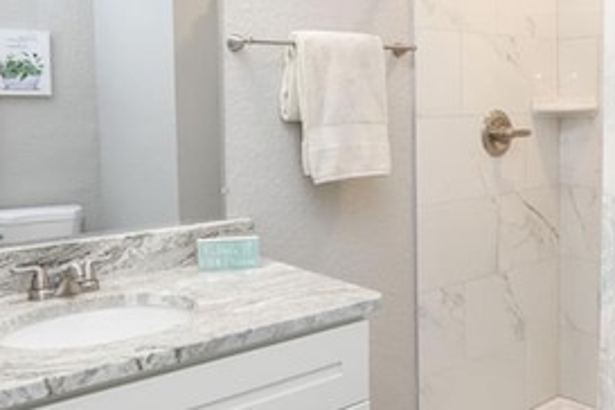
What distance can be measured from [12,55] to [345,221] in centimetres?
104

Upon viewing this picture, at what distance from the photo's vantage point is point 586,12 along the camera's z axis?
2.47m

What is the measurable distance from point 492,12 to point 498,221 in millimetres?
789

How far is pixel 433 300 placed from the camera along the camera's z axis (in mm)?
2356

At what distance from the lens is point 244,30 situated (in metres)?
1.83

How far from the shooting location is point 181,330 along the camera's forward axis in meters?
1.31

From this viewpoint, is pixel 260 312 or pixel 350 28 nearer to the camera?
pixel 260 312

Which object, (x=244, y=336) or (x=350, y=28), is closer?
(x=244, y=336)

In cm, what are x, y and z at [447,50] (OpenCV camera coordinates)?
(49, -54, 226)

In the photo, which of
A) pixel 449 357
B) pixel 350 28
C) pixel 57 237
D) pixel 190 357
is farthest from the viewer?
pixel 449 357

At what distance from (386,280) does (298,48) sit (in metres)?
0.84

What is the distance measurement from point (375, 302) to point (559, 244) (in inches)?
60.6

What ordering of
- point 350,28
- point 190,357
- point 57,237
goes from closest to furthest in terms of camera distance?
1. point 190,357
2. point 57,237
3. point 350,28

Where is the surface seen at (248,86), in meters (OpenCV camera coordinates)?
(-0.16, -0.33, 1.86)

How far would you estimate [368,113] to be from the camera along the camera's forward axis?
1935mm

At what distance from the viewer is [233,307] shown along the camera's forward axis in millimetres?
1432

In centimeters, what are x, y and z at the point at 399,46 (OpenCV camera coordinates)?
(30, -52, 209)

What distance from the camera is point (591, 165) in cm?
256

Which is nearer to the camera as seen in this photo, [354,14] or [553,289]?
[354,14]

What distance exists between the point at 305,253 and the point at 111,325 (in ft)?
2.14

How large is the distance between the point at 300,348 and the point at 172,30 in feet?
2.88

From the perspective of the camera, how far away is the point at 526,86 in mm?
2520

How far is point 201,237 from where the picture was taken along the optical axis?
1825mm
